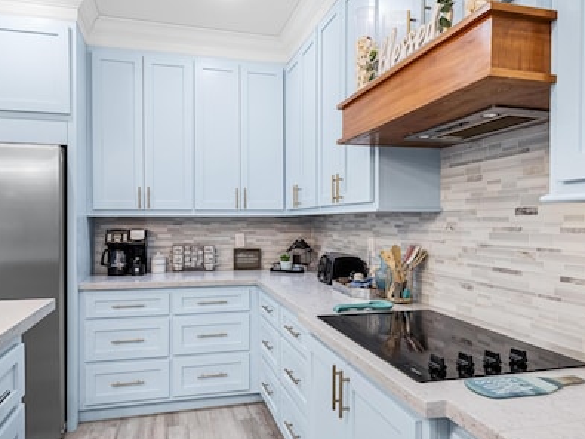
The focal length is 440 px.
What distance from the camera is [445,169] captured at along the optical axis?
201 centimetres

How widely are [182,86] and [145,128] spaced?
41 cm

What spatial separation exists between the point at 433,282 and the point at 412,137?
2.29 ft

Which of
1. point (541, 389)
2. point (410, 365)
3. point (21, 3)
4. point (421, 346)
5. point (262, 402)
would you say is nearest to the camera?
point (541, 389)

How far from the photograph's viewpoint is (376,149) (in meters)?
1.97

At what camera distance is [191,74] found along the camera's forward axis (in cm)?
320

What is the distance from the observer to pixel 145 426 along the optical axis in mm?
2692

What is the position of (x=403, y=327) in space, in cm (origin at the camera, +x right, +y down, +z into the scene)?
(41, 41, 166)

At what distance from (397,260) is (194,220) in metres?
1.88

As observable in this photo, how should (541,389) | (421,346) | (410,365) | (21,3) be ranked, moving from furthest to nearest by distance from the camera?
(21,3)
(421,346)
(410,365)
(541,389)

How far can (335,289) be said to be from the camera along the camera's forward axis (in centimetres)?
245

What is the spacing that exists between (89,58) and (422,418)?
10.0 feet

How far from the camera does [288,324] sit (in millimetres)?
2278

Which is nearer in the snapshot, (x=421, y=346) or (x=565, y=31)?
(x=565, y=31)

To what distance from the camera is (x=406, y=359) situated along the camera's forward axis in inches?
49.0

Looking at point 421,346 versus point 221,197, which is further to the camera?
point 221,197

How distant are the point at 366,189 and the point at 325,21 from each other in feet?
3.61

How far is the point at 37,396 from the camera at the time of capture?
8.01ft

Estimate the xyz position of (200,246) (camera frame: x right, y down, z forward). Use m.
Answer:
(-0.74, 0.22, 3.49)

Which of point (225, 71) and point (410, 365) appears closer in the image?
point (410, 365)

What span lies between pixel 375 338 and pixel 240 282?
1647 millimetres

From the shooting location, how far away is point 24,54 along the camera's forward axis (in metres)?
2.60

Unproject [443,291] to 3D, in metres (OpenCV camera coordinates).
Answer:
(0.67, 0.32, 1.98)
